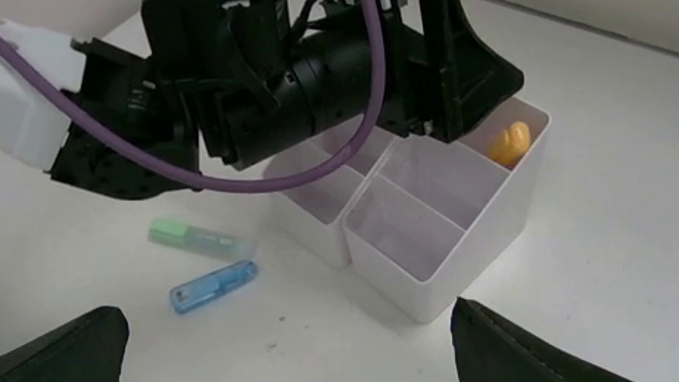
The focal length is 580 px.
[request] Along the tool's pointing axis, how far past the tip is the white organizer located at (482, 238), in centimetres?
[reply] 21.2cm
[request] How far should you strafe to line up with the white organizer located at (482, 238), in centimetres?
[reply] right by 14.3cm
